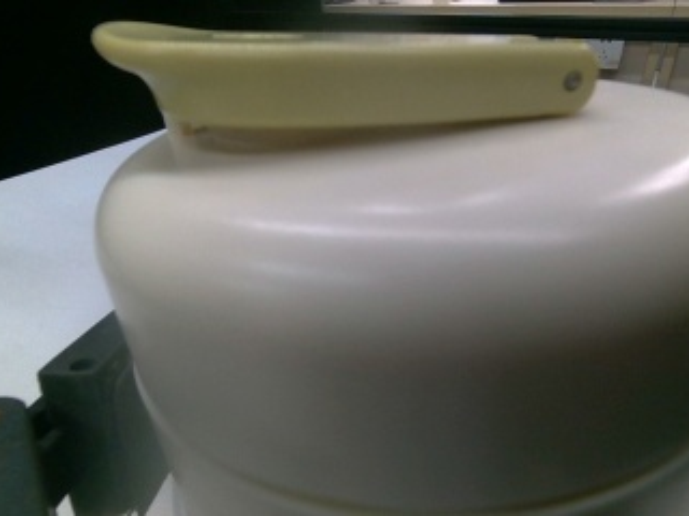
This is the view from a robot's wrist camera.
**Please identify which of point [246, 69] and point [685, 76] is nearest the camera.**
point [246, 69]

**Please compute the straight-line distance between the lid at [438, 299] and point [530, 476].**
2.3 cm

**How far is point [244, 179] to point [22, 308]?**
29.1 cm

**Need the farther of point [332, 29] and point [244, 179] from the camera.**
point [332, 29]

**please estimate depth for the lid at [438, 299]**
4.4 cm

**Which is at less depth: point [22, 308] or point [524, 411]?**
point [524, 411]

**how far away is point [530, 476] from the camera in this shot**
4.9 cm

